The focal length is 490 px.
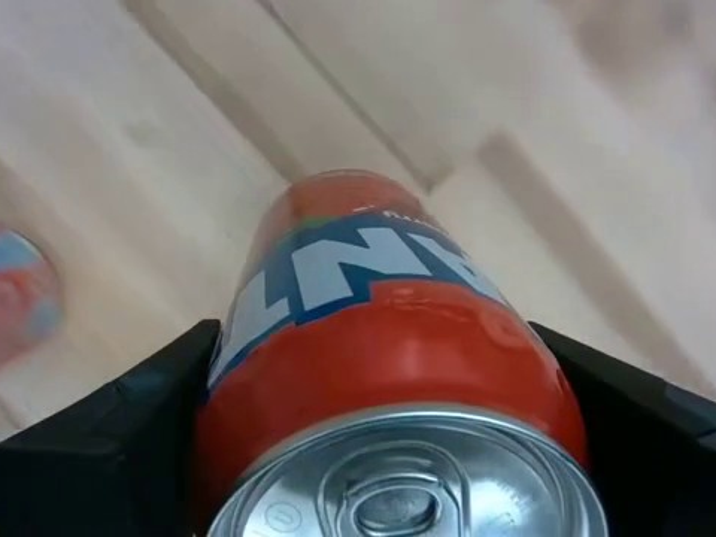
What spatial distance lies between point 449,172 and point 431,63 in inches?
1.85

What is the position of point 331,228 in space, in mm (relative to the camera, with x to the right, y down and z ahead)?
(-5, -7, 89)

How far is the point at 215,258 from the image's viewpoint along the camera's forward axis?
22.3cm

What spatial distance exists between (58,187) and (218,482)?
8.07 inches

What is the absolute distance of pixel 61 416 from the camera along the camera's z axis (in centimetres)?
6.3

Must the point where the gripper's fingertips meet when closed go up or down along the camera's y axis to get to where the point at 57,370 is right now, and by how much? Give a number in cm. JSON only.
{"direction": "down", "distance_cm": 3.3}

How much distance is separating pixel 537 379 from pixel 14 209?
0.241 meters

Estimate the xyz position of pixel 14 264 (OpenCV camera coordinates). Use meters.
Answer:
(-0.141, -0.002, 0.191)

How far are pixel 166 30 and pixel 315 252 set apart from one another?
0.173 meters

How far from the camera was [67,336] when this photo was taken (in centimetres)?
22.9

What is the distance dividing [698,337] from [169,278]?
10.02 inches

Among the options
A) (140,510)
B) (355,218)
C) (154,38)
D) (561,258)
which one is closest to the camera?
(140,510)

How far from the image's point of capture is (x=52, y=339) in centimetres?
22.9

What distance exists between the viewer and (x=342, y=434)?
0.178 feet

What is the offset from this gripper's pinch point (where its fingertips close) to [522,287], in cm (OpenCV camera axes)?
(7.1, -0.9, 12.0)

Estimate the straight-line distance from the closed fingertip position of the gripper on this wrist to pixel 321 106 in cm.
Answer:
13.5

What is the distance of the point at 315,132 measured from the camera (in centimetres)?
21.2

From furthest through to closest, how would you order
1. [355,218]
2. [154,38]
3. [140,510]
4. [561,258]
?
[561,258], [154,38], [355,218], [140,510]

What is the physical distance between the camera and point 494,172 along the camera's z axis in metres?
0.218

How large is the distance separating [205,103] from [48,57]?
70 mm

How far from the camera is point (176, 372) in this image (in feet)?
0.257

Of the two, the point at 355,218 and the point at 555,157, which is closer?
the point at 355,218

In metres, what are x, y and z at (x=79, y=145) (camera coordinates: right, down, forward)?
(-0.125, -0.055, 0.210)

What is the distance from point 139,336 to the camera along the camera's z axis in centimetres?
23.0

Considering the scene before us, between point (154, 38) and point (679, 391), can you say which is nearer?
point (679, 391)

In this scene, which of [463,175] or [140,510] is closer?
[140,510]

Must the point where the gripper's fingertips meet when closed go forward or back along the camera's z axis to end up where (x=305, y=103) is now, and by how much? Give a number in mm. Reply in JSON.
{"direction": "forward", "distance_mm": 100}
